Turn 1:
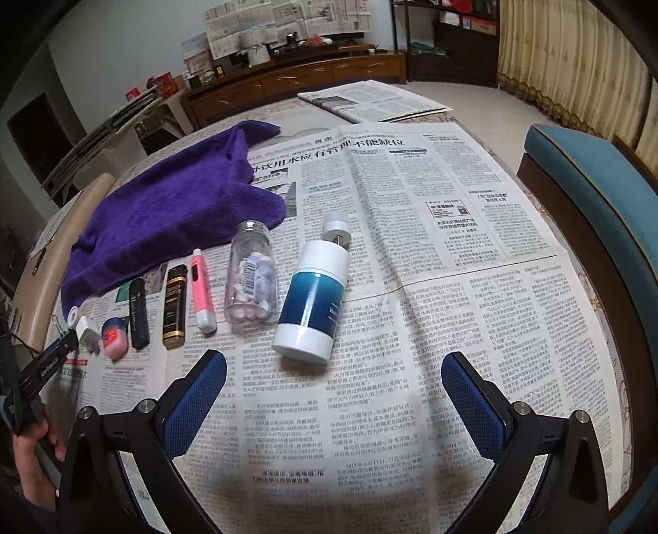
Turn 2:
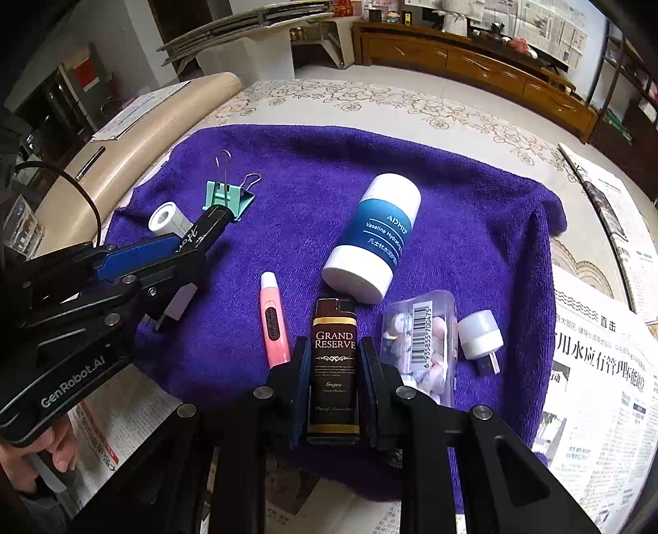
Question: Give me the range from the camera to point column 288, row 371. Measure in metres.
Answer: 0.090

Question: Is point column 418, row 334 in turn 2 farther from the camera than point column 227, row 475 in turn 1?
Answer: no

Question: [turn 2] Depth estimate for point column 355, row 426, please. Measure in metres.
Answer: 0.097

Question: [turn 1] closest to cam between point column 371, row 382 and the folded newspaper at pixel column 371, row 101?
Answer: point column 371, row 382

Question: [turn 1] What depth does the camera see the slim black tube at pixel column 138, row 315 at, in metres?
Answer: 0.190

